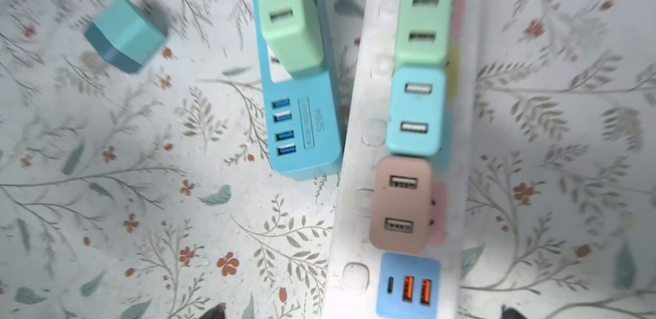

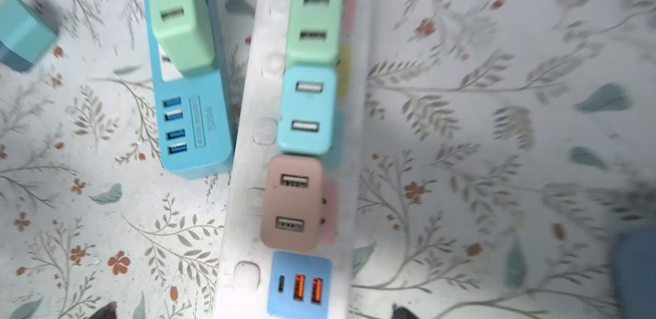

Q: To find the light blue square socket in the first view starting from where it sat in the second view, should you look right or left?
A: right
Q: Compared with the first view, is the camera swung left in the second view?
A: no
